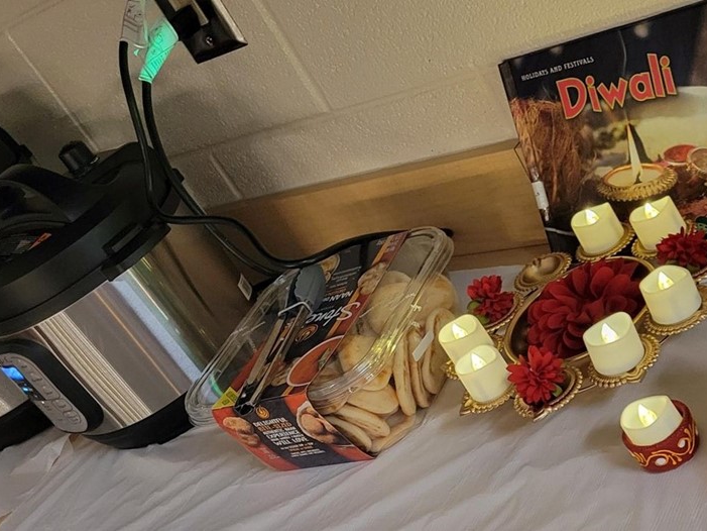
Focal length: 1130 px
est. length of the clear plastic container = 278 mm
